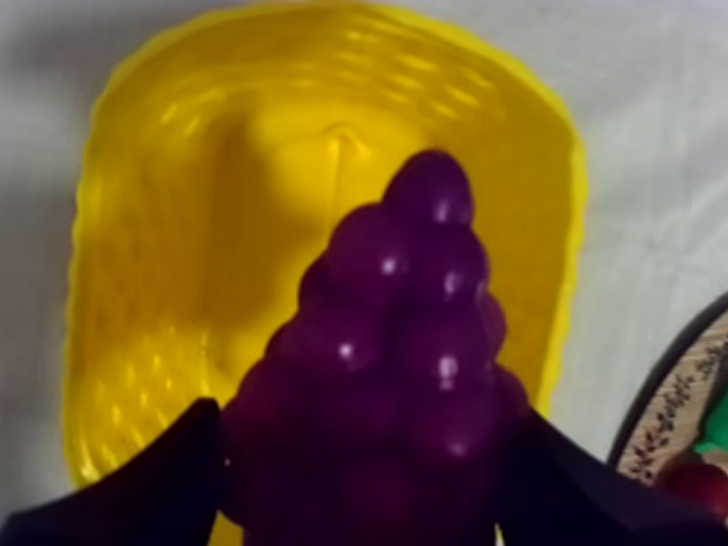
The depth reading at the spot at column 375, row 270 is 106 millimeters.
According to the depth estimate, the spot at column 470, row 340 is 105 millimeters from the camera.
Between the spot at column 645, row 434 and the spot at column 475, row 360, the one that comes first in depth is the spot at column 475, row 360.
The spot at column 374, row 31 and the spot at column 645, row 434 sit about 293 millimeters from each other.
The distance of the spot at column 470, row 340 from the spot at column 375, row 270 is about 22 millimeters.
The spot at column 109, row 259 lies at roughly 199 millimeters from the camera.
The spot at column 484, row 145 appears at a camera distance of 260 millimeters.
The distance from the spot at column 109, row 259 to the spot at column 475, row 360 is 153 millimeters.
